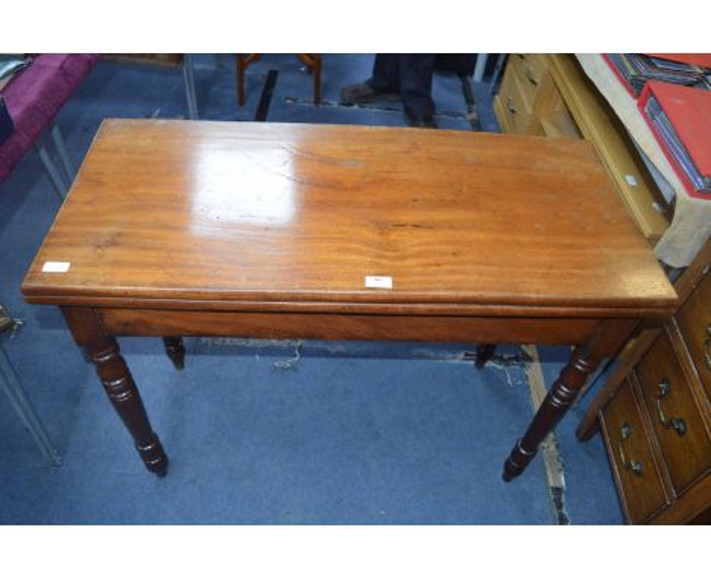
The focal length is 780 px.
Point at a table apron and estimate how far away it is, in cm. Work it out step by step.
Position in the image: (347, 327)
Edges: (101, 318), (593, 331)
Span in the image = √((593 - 101)² + (331 - 318)²) = 492 px
Real span ≈ 77.3 cm
Depth = focal length × real span / span in the image = 780 × 77.3 / 492 = 122.5 cm
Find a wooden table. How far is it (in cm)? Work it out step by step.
Position in the image: (342, 248)
Edges: (46, 239), (652, 257)
Span in the image = √((652 - 46)² + (257 - 239)²) = 606 px
Real span ≈ 95.9 cm
Depth = focal length × real span / span in the image = 780 × 95.9 / 606 = 123.4 cm
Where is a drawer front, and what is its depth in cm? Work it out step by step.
Position in the image: (632, 456)
Edges: (617, 390), (646, 518)
Span in the image = √((646 - 617)² + (518 - 390)²) = 131 px
Real span ≈ 25.4 cm
Depth = focal length × real span / span in the image = 780 × 25.4 / 131 = 151.2 cm
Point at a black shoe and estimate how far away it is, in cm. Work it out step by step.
Position in the image: (365, 94)
Edges: (341, 94), (398, 94)
Span in the image = 398 - 341 = 57 px
Real span ≈ 20.5 cm
Depth = focal length × real span / span in the image = 780 × 20.5 / 57 = 280.5 cm
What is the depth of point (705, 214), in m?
1.38
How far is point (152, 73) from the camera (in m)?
2.86
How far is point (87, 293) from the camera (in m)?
1.13
